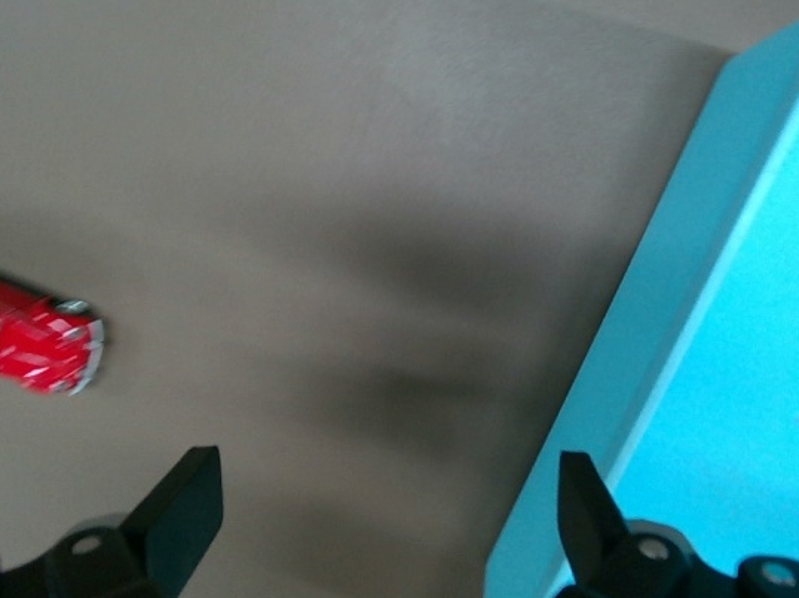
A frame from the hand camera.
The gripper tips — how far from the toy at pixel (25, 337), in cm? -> about 22.2 centimetres
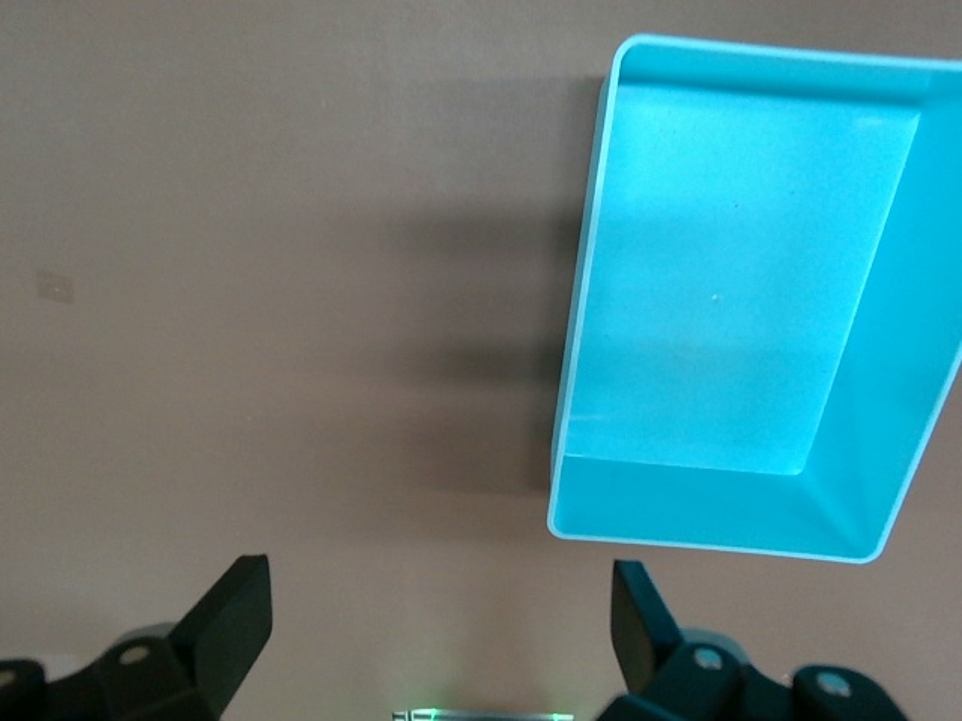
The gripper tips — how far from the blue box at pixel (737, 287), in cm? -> about 36.7 centimetres
